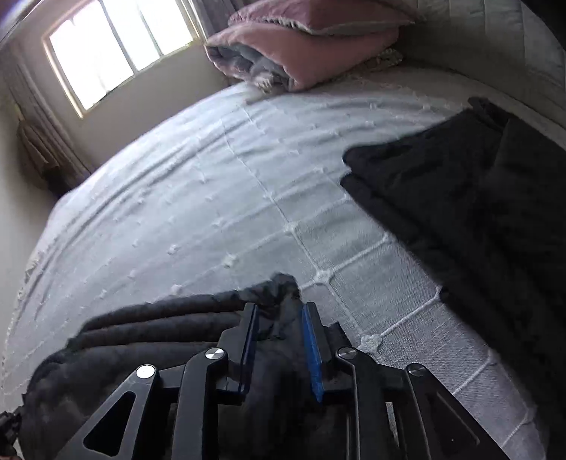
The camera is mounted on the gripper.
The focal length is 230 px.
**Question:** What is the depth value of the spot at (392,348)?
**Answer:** 135 millimetres

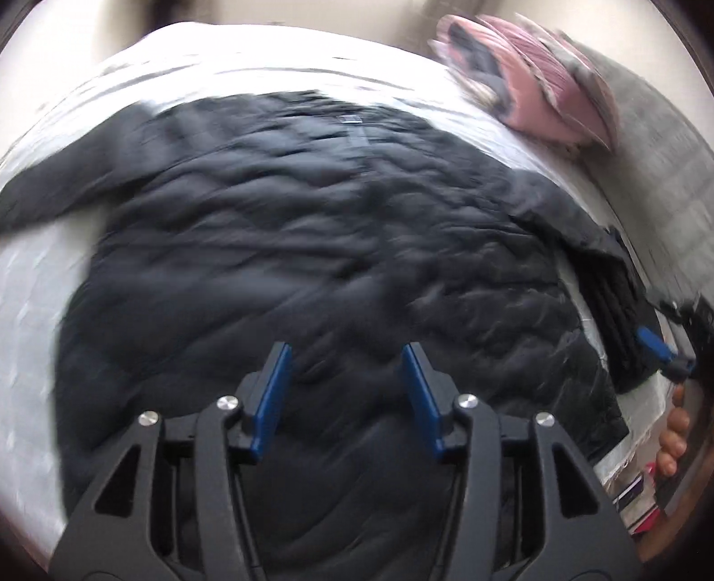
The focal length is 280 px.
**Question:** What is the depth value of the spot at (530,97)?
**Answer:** 598 millimetres

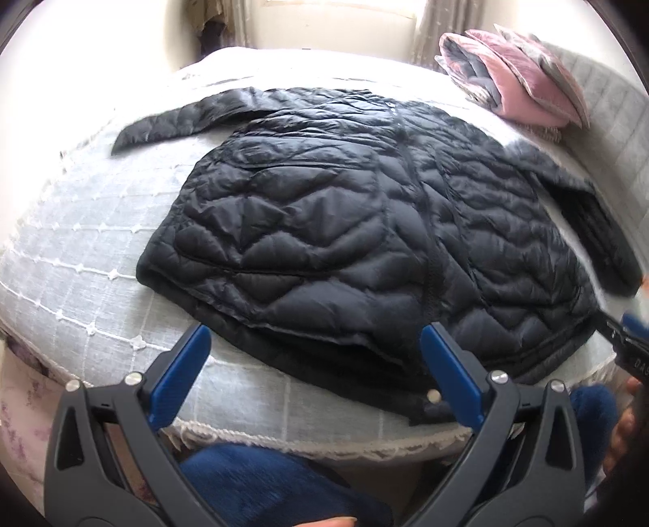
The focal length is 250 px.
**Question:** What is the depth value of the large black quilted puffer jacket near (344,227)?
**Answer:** 232 millimetres

